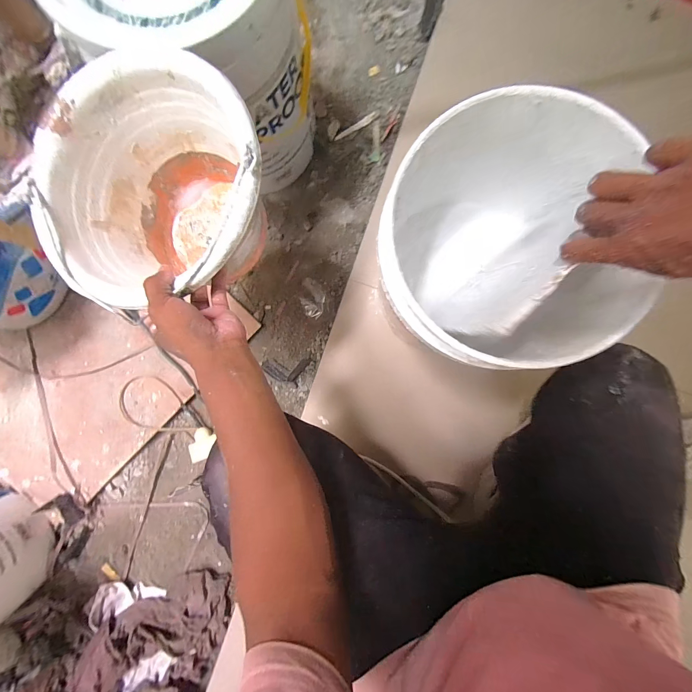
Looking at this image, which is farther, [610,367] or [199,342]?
[610,367]

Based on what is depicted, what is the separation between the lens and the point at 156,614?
696 mm

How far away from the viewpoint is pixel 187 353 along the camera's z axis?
28.5 cm

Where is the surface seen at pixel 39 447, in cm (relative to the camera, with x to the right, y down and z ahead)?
(-70.4, 23.3, 71.8)

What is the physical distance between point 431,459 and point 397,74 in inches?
32.65

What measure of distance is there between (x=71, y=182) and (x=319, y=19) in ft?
2.175

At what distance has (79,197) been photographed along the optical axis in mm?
362

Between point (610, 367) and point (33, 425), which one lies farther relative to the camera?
point (33, 425)

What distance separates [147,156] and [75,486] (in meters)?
0.738

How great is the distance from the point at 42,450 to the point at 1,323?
29.7 centimetres

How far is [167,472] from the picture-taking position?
2.432 ft

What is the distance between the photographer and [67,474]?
2.335ft

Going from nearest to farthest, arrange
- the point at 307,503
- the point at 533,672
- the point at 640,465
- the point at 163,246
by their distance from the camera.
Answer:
1. the point at 533,672
2. the point at 307,503
3. the point at 640,465
4. the point at 163,246

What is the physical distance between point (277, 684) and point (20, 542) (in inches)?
32.24

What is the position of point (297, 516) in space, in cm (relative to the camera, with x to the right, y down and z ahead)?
(-4.0, 14.2, 26.0)

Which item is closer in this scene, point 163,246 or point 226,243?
point 226,243

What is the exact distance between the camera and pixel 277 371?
27.76 inches

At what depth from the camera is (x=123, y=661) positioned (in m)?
0.684

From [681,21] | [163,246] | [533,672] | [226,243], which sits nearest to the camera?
[533,672]

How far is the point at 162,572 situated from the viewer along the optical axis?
0.717 metres

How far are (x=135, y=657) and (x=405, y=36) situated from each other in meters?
1.496

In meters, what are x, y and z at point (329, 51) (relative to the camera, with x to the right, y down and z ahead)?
(-0.035, -0.639, 0.678)

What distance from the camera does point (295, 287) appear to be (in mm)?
705
